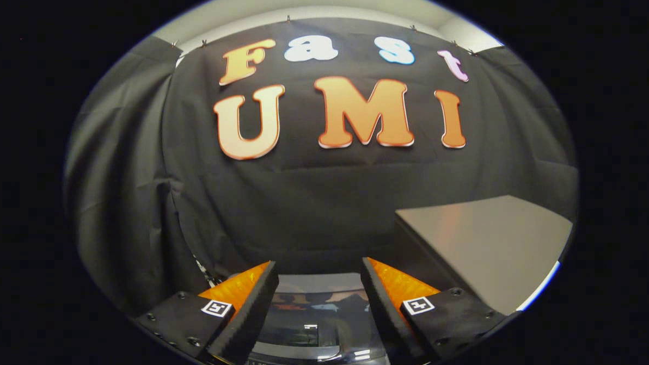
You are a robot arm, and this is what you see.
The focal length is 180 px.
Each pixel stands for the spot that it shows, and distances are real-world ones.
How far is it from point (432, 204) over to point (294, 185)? 59.2 cm
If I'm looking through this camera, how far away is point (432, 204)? 65.7 cm
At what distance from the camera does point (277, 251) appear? 72.0 cm
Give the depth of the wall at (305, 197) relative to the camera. 66.2 cm
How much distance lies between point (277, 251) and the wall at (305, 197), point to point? 32.9 cm
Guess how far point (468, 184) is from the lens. 63.5 cm
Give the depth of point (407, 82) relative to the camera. 57.0 cm
